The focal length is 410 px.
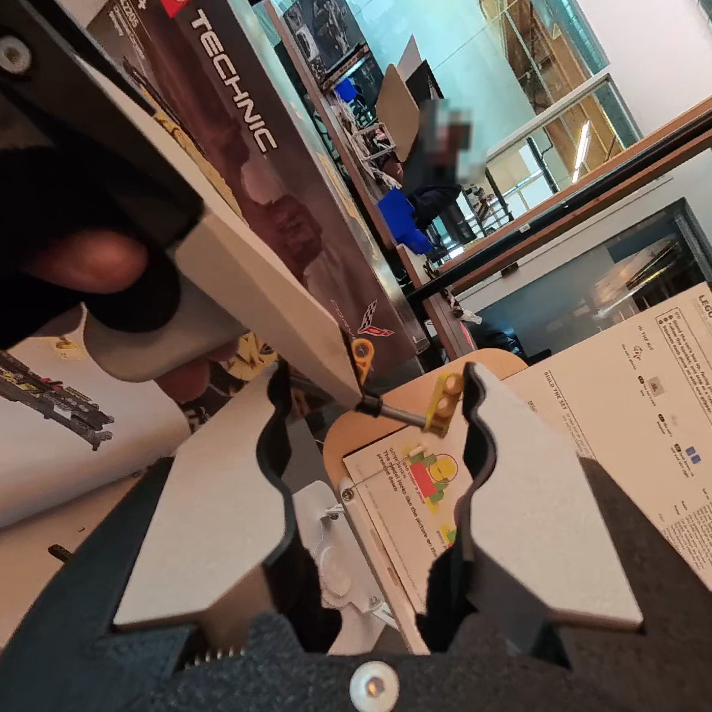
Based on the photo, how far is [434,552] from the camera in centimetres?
38.1

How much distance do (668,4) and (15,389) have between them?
4.533 m

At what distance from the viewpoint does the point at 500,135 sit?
3762 mm

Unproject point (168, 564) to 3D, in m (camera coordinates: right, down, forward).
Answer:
(-0.031, 0.036, 0.066)

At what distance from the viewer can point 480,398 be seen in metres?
0.110

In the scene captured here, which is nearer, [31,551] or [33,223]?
[33,223]

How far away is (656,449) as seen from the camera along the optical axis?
1.289 feet

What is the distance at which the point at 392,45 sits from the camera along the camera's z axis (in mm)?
4193

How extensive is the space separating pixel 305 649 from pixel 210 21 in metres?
0.559

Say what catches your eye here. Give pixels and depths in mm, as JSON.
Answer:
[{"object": "set box", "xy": [232, 130], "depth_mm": 378}, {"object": "axle", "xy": [401, 414], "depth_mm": 134}, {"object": "end connector", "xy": [443, 405], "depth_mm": 133}, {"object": "open instruction booklet", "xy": [26, 420], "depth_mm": 306}]

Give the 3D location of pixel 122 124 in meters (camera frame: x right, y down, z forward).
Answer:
(-0.046, -0.044, 0.093)

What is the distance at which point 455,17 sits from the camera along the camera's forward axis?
3945 mm

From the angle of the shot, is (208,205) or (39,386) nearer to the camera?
(208,205)

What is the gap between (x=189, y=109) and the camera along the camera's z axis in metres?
0.387

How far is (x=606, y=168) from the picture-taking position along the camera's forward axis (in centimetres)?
220.2

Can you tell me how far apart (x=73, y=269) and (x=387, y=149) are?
7.026 feet

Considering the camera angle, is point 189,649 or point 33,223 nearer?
point 189,649

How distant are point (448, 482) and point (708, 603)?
1.175ft
